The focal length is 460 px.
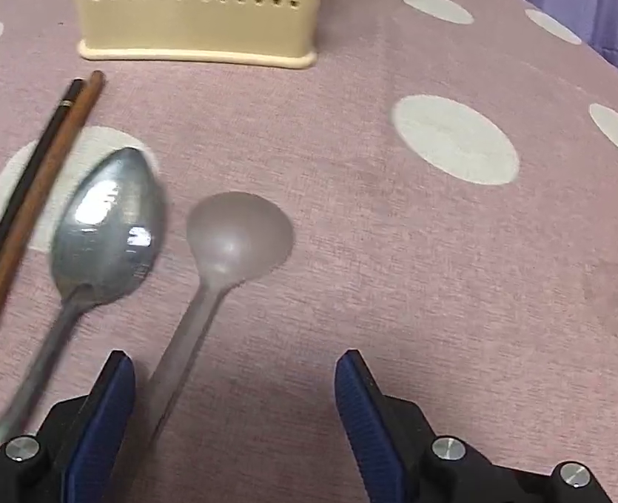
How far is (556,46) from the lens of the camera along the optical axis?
360 millimetres

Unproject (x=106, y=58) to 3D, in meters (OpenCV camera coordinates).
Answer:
(-0.106, -0.105, 0.213)

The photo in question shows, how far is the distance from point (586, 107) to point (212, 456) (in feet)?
1.12

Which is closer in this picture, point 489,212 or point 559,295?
point 559,295

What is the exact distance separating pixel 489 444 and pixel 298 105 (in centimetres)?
16.7

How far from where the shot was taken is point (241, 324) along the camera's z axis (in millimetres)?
137

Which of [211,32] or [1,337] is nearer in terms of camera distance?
[1,337]

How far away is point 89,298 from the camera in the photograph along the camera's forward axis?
127 mm

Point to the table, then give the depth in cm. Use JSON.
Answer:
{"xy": [494, 285], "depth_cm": 16.6}

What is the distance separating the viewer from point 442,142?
0.21m

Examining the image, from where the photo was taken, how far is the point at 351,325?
0.14 m

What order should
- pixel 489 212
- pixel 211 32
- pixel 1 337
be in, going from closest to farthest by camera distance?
pixel 1 337, pixel 489 212, pixel 211 32

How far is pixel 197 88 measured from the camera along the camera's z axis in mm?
207

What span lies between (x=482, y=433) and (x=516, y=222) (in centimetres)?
10.0

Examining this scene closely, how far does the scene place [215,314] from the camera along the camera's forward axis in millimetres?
137

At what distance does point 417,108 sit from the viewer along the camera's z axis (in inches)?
9.00

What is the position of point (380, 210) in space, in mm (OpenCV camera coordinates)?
(28, -16, 177)

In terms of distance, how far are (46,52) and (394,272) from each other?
223 millimetres
